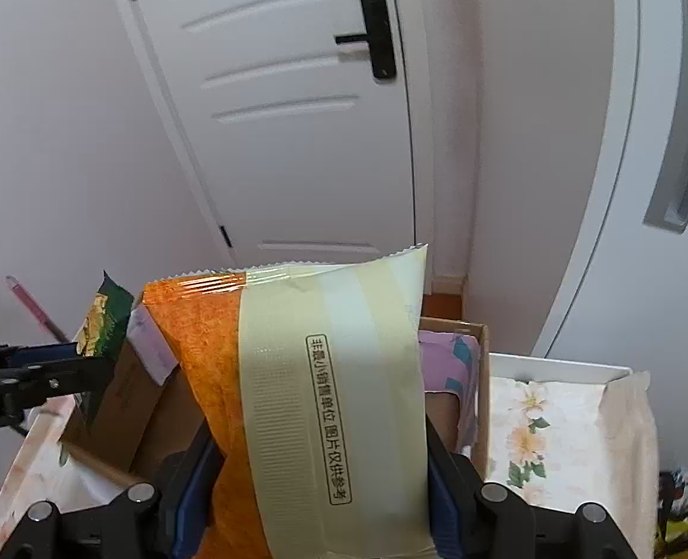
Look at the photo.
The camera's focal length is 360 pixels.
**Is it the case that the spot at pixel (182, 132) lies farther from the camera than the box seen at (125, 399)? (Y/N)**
Y

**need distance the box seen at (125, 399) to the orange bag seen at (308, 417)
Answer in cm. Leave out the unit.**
29.2

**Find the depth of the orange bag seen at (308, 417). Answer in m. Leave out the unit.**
0.080

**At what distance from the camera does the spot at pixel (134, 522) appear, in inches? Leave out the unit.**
2.1

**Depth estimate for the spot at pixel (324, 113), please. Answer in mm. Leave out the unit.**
970

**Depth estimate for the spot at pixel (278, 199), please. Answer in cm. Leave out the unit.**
122.3

